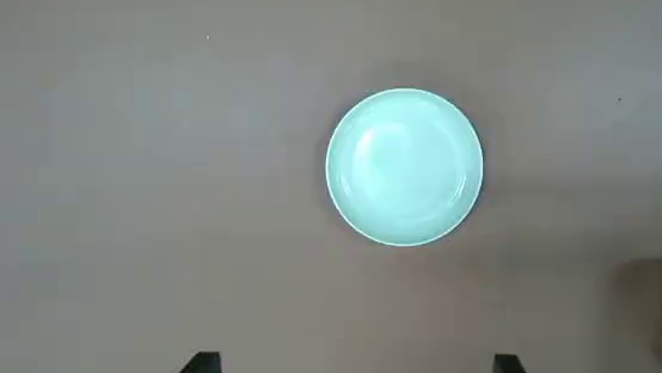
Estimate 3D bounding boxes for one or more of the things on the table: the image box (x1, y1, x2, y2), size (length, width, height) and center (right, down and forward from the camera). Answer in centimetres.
- light green plate: [326, 88, 483, 246]; [19.6, 19.5, 1.9]; [9.5, -2.3, 59.8] cm

